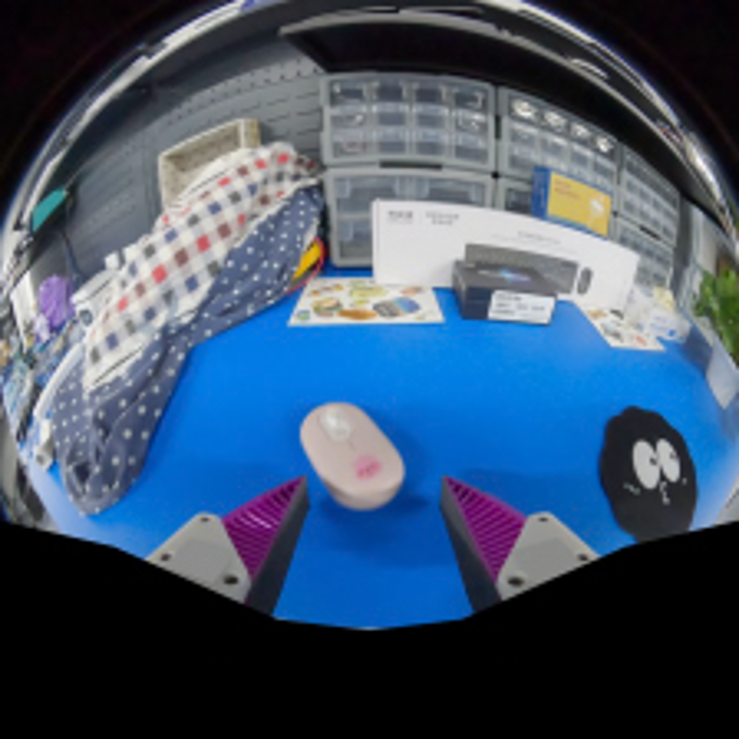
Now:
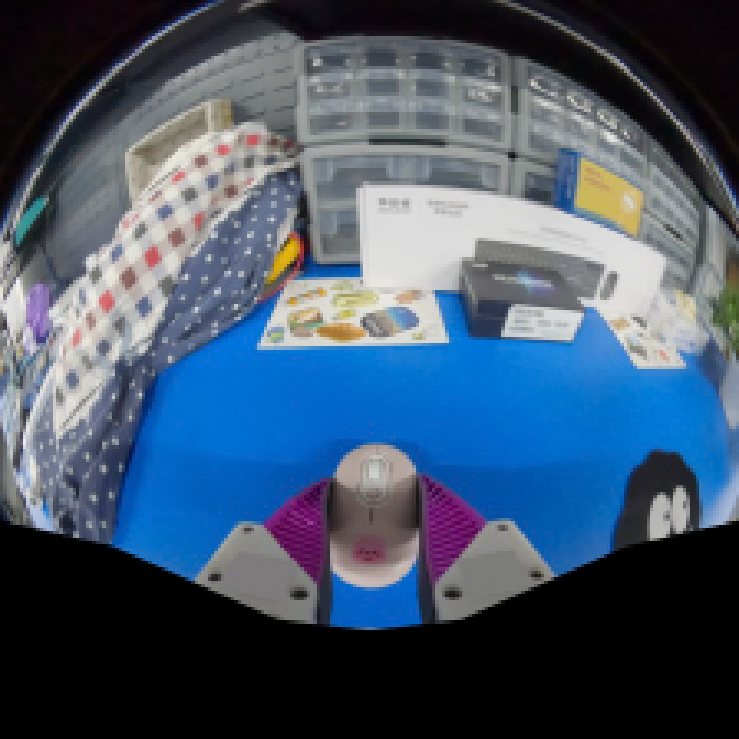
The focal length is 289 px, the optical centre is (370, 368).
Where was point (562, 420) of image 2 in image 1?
[539, 376]
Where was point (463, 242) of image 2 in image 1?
[455, 245]
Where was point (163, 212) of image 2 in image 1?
[212, 209]
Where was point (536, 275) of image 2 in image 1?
[515, 271]
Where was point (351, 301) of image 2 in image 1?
[364, 293]
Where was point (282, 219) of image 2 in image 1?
[308, 225]
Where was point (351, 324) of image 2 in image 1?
[365, 309]
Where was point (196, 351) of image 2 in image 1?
[232, 327]
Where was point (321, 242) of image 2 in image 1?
[339, 248]
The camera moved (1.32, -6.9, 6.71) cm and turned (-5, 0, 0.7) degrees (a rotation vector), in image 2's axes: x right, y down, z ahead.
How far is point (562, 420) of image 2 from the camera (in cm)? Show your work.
In image 1: (539, 376)
Lens distortion: too large to triangulate
Depth by eye ≈ 22.8 cm
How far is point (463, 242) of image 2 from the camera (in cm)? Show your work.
In image 1: (455, 245)
Lens distortion: too large to triangulate
Depth by eye ≈ 32.1 cm
